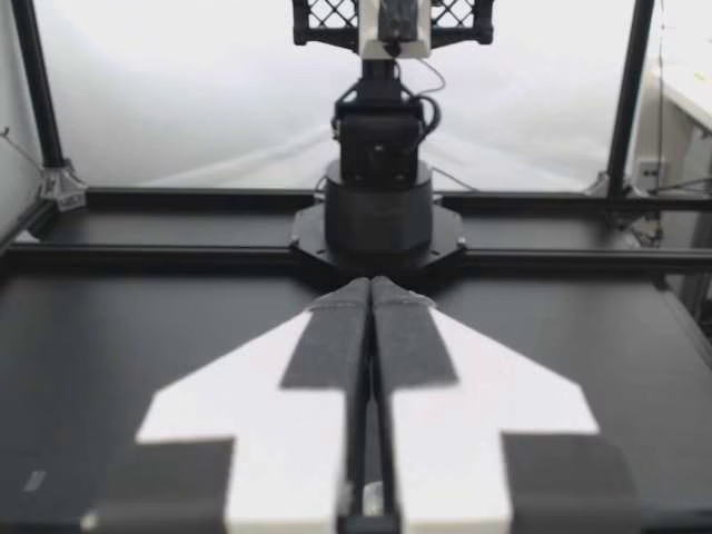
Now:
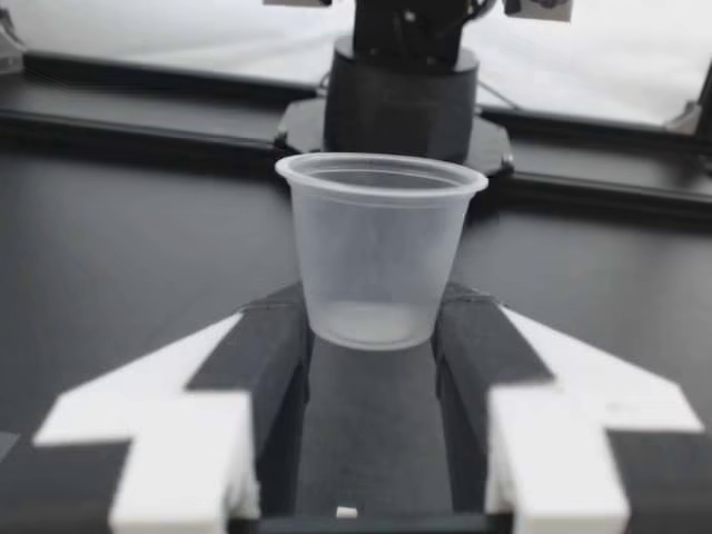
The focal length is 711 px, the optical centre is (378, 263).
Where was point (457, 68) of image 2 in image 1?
[417, 181]
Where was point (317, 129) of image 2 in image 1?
[319, 232]
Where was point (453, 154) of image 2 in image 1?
[420, 242]
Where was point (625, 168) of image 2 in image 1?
[554, 233]
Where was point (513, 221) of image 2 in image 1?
[469, 289]
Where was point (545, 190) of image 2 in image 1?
[492, 261]
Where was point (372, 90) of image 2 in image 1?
[357, 206]
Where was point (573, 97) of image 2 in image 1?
[515, 171]
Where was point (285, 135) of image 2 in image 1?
[297, 241]
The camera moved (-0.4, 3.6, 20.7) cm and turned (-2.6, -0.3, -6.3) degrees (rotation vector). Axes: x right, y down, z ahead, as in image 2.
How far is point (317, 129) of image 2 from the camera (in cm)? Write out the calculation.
Same point in image 1: (319, 232)
Lens distortion: small
Without the rotation = (319, 232) rotated by (2.6, 0.3, 6.3) degrees = (328, 194)
Parallax in y = 194 - 129 = 65 px
Pixels from centre = 194 - 263 = -69 px
Depth = (focal length · move down - pixels from centre · move ahead) / parallax = (711 · 3.6 - (-69) · 20.7) / 65 = (2559.6 - (-1428.3)) / 65 = 3987.9 / 65 = 61.4 cm
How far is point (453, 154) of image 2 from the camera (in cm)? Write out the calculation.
Same point in image 1: (420, 242)
Lens distortion: small
Without the rotation = (420, 242) rotated by (2.6, 0.3, 6.3) degrees = (428, 215)
Parallax in y = 215 - 154 = 61 px
Pixels from centre = 215 - 263 = -48 px
Depth = (focal length · move down - pixels from centre · move ahead) / parallax = (711 · 3.6 - (-48) · 20.7) / 61 = (2559.6 - (-993.6)) / 61 = 3553.2 / 61 = 58.2 cm
